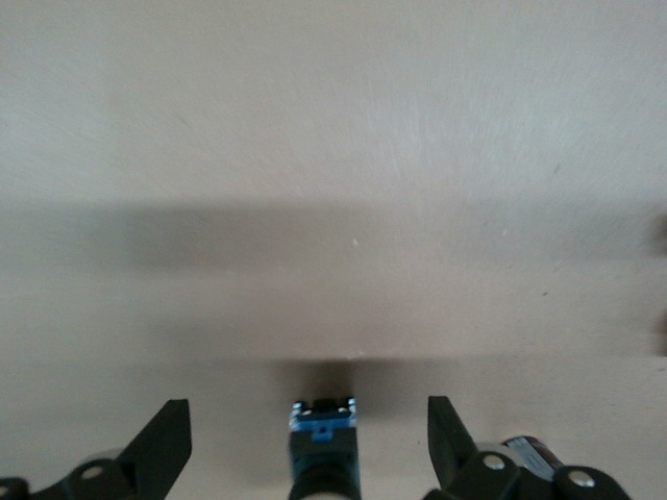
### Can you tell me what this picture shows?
A plain, pale greyish surface with soft shadows and a few specks, with black gripper parts and a blue and black object along the bottom edge.

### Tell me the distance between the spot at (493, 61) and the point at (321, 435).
173 mm

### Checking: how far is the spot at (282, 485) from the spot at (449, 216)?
160 mm

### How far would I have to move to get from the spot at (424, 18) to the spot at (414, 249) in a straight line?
97 mm

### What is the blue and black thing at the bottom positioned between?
The black gripper fingers

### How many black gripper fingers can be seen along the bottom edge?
Two

